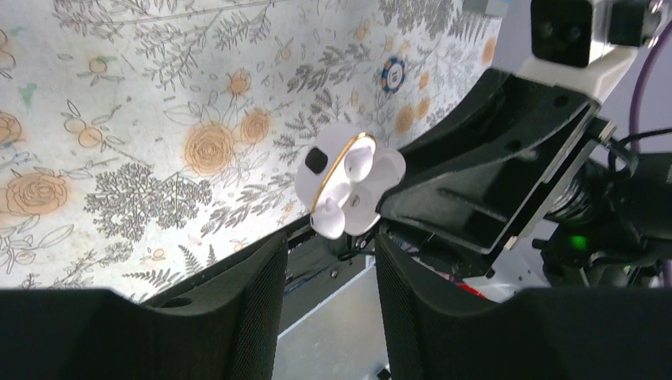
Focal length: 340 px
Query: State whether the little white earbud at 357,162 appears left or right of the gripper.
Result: right
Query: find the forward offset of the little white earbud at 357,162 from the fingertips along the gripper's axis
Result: 1.7 inches
